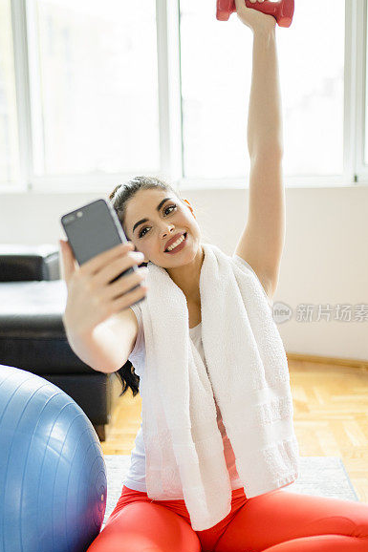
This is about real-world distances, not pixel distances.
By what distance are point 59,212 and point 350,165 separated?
57.8 inches

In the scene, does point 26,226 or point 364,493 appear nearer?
point 364,493

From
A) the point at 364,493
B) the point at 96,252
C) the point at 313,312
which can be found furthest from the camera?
the point at 313,312

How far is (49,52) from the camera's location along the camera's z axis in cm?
363

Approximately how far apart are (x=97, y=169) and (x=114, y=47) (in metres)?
0.63

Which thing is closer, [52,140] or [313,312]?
[313,312]

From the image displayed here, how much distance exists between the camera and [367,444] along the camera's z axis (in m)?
2.10

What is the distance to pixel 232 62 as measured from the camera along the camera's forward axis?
331 cm

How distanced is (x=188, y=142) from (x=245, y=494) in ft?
7.97

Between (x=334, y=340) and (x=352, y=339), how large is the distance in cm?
8

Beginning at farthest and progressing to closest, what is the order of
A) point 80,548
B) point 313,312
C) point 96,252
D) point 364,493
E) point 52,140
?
point 52,140 > point 313,312 > point 364,493 > point 80,548 > point 96,252

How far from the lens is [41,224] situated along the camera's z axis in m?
3.53

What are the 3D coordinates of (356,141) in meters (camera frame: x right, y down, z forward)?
(0.75, -0.59, 3.02)

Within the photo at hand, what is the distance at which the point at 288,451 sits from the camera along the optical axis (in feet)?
4.15

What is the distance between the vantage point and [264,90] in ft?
4.47

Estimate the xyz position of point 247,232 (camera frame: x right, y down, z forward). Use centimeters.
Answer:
(13, -9, 140)

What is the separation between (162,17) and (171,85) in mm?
316

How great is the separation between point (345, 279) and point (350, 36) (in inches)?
40.8

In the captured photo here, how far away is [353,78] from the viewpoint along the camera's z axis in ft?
9.74

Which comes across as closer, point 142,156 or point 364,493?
point 364,493

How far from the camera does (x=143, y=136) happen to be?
140 inches

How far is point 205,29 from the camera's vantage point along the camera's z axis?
3336 millimetres

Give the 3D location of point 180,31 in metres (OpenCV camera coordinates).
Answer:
(-0.02, -1.21, 3.40)
